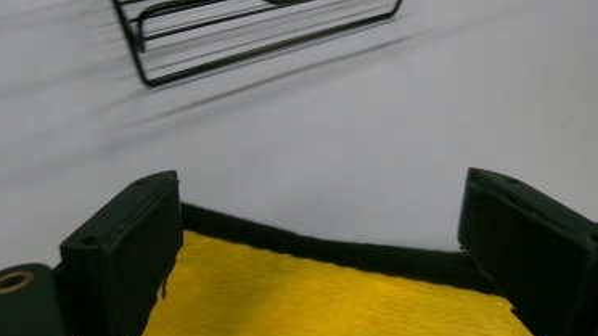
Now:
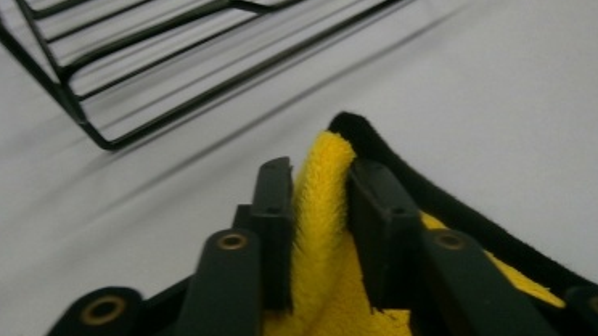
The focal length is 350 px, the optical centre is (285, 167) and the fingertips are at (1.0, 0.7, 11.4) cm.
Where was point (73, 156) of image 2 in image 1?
[122, 86]
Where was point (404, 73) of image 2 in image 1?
[364, 71]
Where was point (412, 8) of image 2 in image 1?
[382, 28]
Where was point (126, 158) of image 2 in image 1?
[158, 93]
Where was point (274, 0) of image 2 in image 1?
out of view
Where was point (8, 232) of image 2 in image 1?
[68, 126]
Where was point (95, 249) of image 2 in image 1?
[128, 146]
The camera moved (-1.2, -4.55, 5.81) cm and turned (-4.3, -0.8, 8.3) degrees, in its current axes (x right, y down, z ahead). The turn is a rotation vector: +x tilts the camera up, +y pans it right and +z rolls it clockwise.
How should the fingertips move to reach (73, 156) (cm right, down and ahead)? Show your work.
In image 1: (122, 86)
Lens distortion: small
With the camera's turn undone = (122, 86) rotated by (4.3, 0.8, -8.3) degrees = (113, 83)
Disparity in y = 83 - 156 = -73 px
Pixels from centre = 83 - 167 = -84 px
Depth = (focal length * move down - pixels from centre * move ahead) / disparity = (350 * (-4.55) - (-84) * 5.81) / (-73) = (-1592.5 - (-488.04)) / (-73) = -1104.46 / (-73) = 15.1 cm
Right of the camera = (x - centre x) * depth / focal length = (73 - 285) * 15.1 / 350 = -9.1 cm
Down from the camera = (y - centre y) * depth / focal length = (156 - 167) * 15.1 / 350 = -0.5 cm
Offset = (right, down, depth) - fingertips = (-9.1, -0.5, 15.1) - (1.0, 0.7, 11.4) = (-10.1, -1.2, 3.7) cm
Between the fingers? no
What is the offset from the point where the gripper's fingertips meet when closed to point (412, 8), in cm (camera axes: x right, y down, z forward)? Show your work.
In image 1: (382, 28)
Lens distortion: small
With the camera's turn undone = (382, 28) rotated by (4.3, 0.8, -8.3) degrees = (367, -18)
Disparity in x = 367 - 412 = -45 px
Pixels from centre = 367 - 285 = 82 px
Depth = (focal length * move right - pixels from centre * move ahead) / disparity = (350 * (-1.2) - 82 * 5.81) / (-45) = (-420 - 476.42) / (-45) = -896.42 / (-45) = 19.9 cm
Right of the camera = (x - centre x) * depth / focal length = (412 - 285) * 19.9 / 350 = 7.2 cm
Down from the camera = (y - centre y) * depth / focal length = (8 - 167) * 19.9 / 350 = -9.0 cm
Offset = (right, down, depth) - fingertips = (7.2, -9.0, 19.9) - (1.0, 0.7, 11.4) = (6.2, -9.7, 8.5) cm
Between the fingers? no
